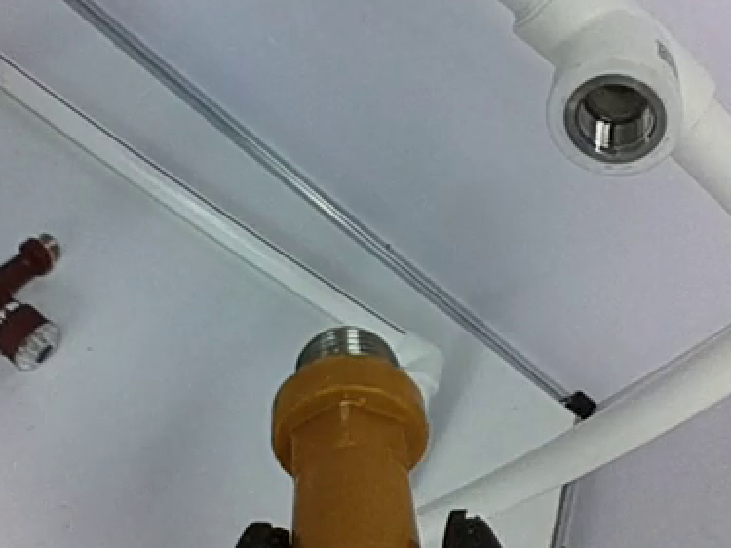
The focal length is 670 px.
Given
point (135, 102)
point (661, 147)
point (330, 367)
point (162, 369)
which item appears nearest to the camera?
point (330, 367)

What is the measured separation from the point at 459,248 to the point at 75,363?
405 mm

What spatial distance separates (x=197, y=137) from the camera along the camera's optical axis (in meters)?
0.623

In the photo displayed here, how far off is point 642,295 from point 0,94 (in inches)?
25.35

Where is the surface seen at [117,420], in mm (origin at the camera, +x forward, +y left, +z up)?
(436, 169, -103)

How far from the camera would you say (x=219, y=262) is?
561mm

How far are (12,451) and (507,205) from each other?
48.5 cm

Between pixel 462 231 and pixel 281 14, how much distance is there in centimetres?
28.2

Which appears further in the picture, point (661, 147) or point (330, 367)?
point (661, 147)

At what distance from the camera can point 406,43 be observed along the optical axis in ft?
1.921

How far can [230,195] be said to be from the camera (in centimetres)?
60.7

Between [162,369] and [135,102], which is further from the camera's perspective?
[135,102]

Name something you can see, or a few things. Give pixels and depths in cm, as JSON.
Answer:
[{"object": "pipe socket", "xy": [613, 117], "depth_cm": 17.0}, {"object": "yellow-orange faucet", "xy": [349, 469], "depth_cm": 10.0}]

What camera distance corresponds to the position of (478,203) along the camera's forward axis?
0.657 metres

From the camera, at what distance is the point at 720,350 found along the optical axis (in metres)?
0.257

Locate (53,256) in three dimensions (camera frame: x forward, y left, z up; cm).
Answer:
(45.2, 22.6, 1.0)

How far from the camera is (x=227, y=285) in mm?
554

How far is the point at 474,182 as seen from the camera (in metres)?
0.643
